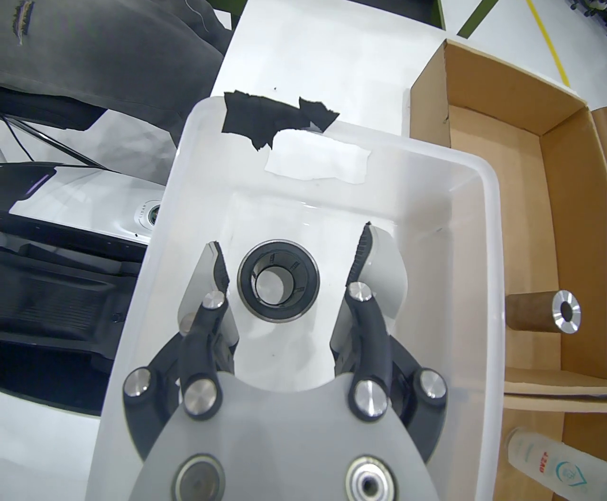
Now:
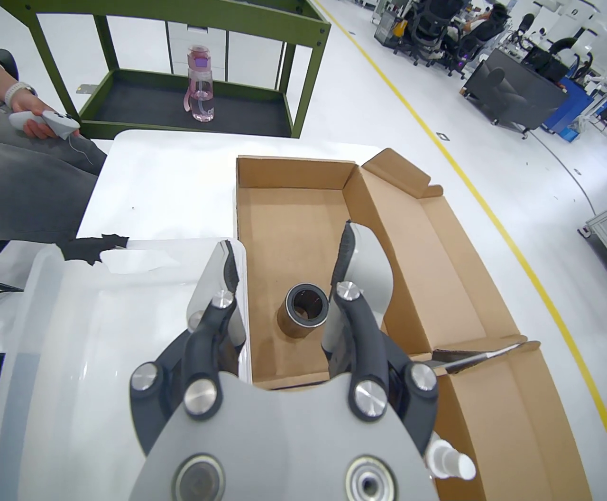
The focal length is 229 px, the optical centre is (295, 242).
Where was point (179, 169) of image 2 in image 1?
[333, 49]
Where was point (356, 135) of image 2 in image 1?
hidden
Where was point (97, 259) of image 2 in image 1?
[270, 141]
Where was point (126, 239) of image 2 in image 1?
[334, 116]
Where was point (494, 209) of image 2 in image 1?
out of view
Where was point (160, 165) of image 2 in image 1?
[310, 38]
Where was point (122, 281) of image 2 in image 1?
[268, 184]
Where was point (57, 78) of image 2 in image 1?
out of view
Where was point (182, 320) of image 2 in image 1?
[332, 257]
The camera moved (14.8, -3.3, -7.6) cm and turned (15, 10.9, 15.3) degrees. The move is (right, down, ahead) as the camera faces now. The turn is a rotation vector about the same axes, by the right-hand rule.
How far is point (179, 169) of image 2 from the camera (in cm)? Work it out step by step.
Match in image 1: (333, 49)
Lens distortion: too large to triangulate
Depth by eye ~ 41.5 cm
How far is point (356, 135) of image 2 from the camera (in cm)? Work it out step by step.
Match in image 1: hidden, so can't triangulate
Depth by eye ~ 174.9 cm
